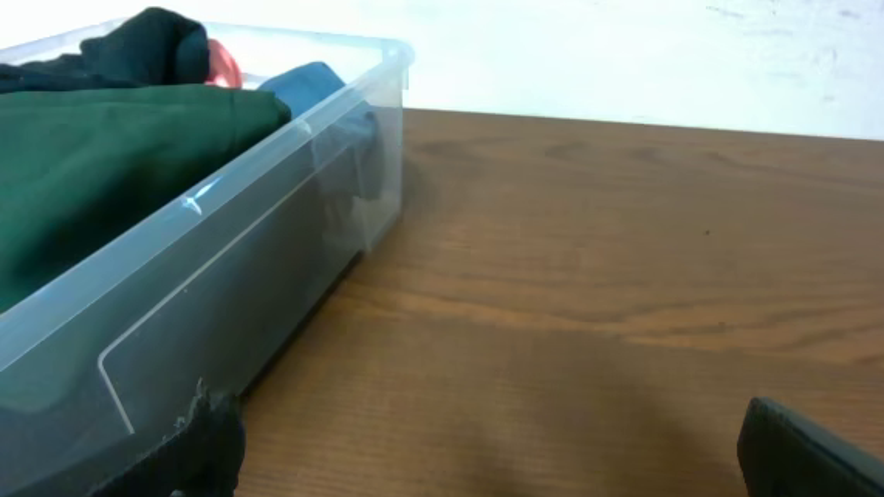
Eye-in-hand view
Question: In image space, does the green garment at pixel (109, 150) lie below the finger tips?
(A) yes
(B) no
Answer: B

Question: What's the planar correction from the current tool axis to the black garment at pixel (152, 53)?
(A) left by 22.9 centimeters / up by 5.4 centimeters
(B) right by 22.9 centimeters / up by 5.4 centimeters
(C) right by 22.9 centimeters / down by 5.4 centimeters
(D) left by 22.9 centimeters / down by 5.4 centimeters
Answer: A

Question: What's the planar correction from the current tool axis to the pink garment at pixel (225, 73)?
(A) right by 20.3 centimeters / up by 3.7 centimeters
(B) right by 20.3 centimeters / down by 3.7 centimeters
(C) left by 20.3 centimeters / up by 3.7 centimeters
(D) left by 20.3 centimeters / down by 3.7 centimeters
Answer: C

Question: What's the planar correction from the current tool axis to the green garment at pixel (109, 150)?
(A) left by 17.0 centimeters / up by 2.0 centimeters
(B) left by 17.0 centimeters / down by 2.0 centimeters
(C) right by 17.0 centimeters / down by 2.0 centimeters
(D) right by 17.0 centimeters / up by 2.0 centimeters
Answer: A

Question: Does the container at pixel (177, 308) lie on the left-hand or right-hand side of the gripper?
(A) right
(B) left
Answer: B

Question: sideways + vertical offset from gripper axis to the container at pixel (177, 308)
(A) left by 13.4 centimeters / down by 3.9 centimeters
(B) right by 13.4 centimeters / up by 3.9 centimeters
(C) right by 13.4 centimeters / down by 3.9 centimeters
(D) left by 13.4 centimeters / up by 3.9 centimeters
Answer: A

